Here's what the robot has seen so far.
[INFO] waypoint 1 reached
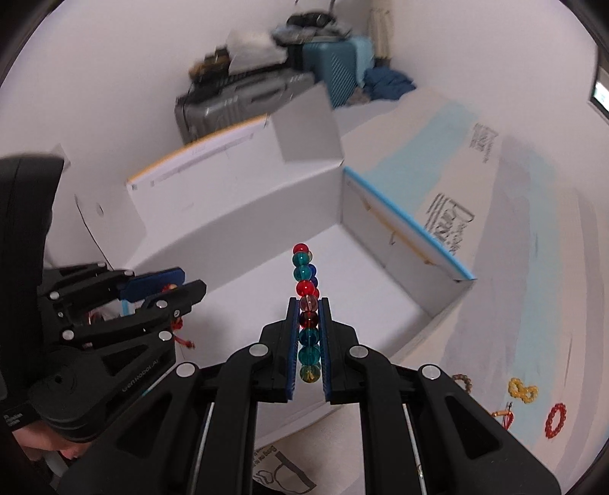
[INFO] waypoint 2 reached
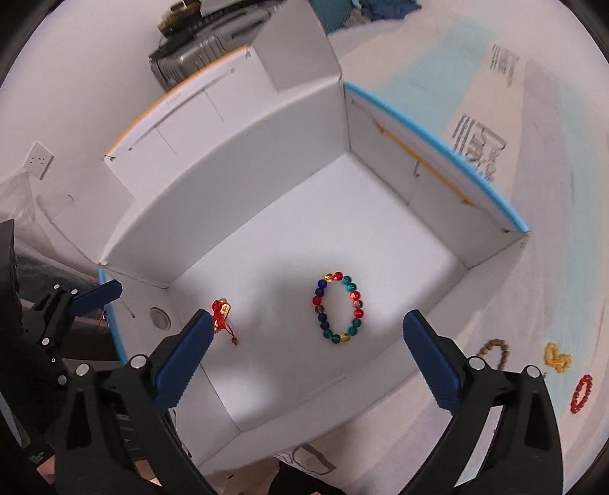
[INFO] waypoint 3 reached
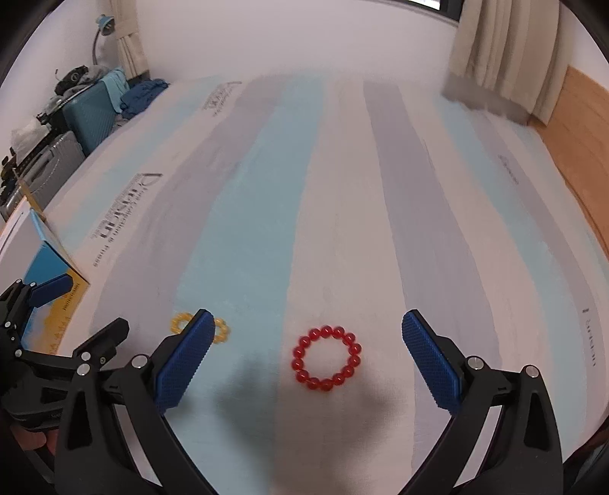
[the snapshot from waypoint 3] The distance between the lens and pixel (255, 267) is 11.7 inches.
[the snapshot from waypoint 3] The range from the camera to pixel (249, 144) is 19.3 inches.
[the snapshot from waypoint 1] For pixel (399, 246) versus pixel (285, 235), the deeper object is pixel (285, 235).
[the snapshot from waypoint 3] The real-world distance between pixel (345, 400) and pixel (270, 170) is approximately 15.7 inches.
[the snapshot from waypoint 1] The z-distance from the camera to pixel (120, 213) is 11.3 inches.
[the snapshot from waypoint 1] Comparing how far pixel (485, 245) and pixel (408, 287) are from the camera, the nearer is pixel (408, 287).
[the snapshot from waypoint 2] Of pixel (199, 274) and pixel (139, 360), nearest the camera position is pixel (139, 360).
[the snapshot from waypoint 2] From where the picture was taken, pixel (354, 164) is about 11.6 inches away.
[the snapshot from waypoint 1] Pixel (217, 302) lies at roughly 12.7 inches from the camera.
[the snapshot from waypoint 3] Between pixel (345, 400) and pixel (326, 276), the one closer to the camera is pixel (345, 400).
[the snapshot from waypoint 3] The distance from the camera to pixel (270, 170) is 16.9 inches.
